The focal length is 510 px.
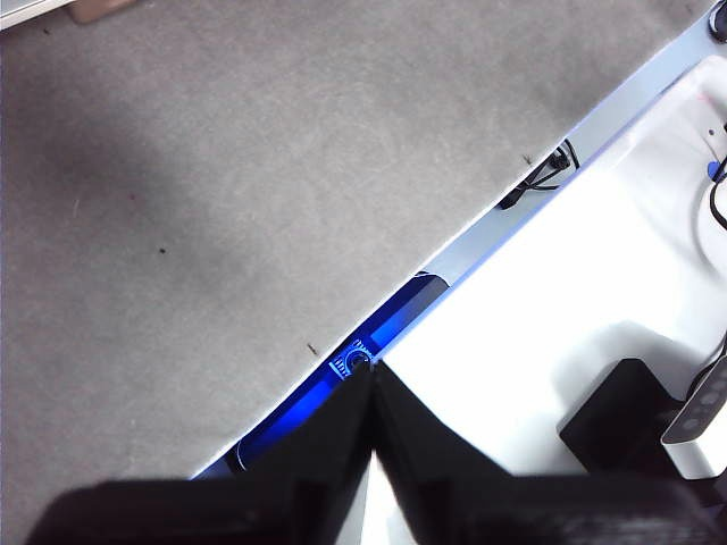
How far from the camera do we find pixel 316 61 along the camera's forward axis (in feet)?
1.160

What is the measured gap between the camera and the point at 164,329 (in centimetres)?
30.0

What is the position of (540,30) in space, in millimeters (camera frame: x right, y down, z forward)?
(134, -195, 415)

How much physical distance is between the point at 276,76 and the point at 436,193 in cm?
13.4

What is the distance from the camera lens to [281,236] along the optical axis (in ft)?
1.078

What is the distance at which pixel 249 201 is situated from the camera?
0.326 meters

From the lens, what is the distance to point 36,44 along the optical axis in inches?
11.95

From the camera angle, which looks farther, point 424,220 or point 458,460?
point 424,220

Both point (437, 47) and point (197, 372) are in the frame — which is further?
point (437, 47)

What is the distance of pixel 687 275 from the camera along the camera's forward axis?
413 millimetres

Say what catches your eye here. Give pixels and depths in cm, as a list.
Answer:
- table (227,170): 32.5 cm

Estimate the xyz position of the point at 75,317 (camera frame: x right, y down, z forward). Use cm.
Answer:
(-16.5, 2.5, 28.8)

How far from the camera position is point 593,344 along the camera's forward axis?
0.377 m

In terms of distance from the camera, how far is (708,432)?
29.7 centimetres

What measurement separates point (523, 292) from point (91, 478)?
0.951ft

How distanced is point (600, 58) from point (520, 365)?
0.266m

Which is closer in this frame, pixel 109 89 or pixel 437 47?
pixel 109 89

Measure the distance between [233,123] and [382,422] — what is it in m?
0.274
